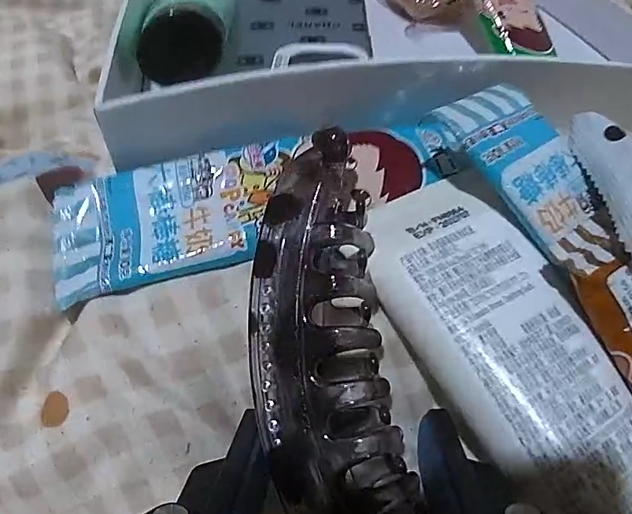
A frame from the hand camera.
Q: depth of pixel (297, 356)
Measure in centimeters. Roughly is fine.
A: That's 10 centimeters.
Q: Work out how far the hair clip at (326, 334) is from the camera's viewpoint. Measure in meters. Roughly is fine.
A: Looks like 0.10 meters.
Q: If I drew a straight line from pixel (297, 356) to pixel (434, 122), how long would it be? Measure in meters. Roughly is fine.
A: ~0.08 meters
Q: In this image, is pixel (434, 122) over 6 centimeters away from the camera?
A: Yes.
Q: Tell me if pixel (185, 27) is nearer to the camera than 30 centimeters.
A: Yes.
